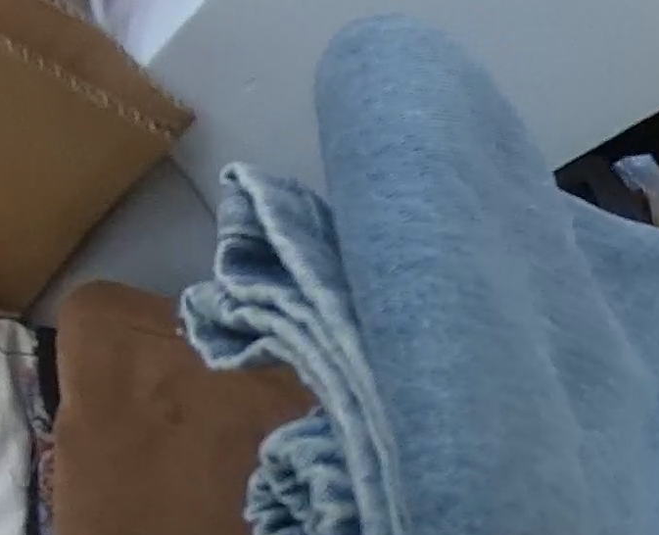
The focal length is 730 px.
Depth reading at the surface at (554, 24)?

~32.7 centimeters

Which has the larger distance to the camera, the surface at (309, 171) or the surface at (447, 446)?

The surface at (309, 171)

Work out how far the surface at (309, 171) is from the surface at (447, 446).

~29.6 centimeters

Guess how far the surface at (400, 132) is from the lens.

~13.4 centimeters

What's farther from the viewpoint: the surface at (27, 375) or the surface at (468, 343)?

The surface at (27, 375)

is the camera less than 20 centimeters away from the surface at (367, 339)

Yes

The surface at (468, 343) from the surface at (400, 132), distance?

~4.2 centimeters

